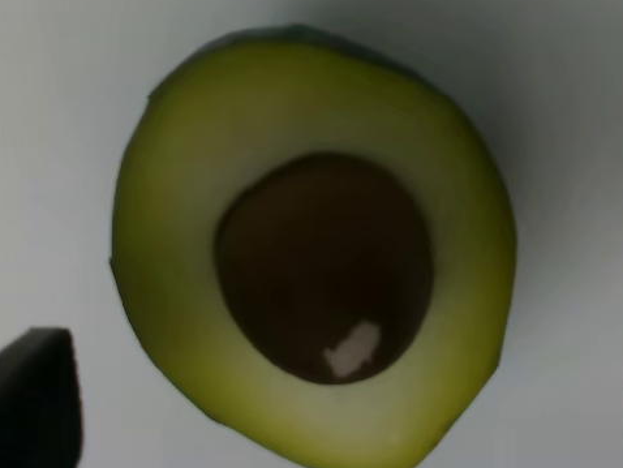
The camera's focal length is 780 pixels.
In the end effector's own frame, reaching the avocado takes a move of 0.7cm left, 1.9cm up and 0.9cm forward.
